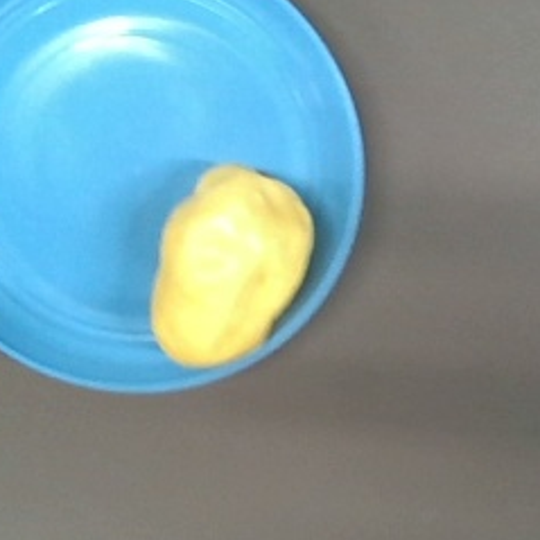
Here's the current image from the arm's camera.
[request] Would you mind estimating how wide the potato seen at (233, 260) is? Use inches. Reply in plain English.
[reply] The width of the potato seen at (233, 260) is 2.4 inches.
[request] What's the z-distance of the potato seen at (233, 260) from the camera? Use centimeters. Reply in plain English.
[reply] Measured from the camera, the potato seen at (233, 260) is 35.5 centimeters away.
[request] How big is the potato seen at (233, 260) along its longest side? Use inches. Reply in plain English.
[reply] The actual length of the potato seen at (233, 260) is close to 3.4 inches.
